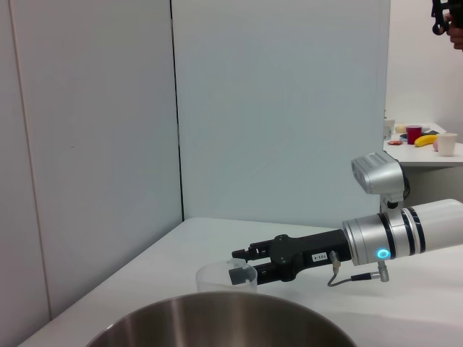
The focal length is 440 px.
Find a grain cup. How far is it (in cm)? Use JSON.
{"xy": [221, 278], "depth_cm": 52.2}
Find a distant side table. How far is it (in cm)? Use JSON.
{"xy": [422, 148], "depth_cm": 188.2}
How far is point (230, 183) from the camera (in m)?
0.91
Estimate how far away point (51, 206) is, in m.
0.57
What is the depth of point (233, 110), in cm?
86.1
